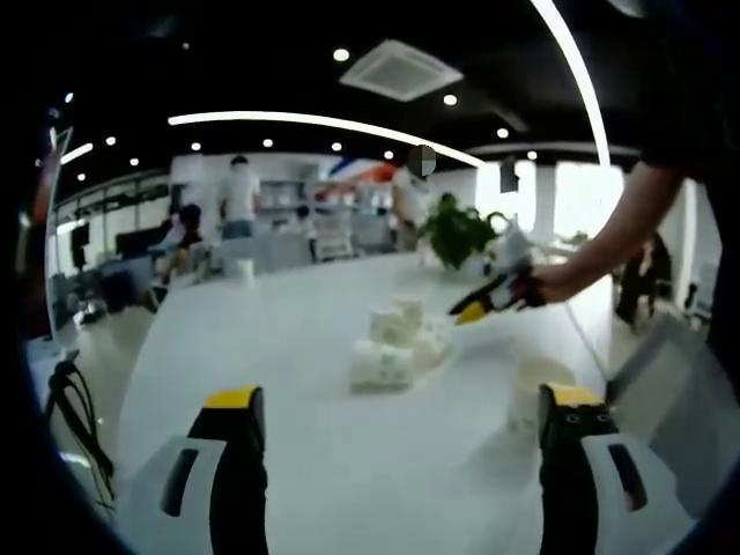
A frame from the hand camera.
Measured from the camera, pixel column 345, row 237 is 2.94 metres away.
Measured point to point, pixel column 389, row 269 and pixel column 415, row 105 are 3.63 metres apart.
Relative to the camera, pixel column 520, row 416 sits at a depth of 0.20 metres.
Pixel column 345, row 237 and pixel column 503, row 138 are 4.02 metres apart.
Looking through the camera, pixel column 415, row 105 is about 3.27 metres away.
The real-world distance between pixel column 208, row 346 and pixel column 520, row 416 is approximately 0.54 metres.
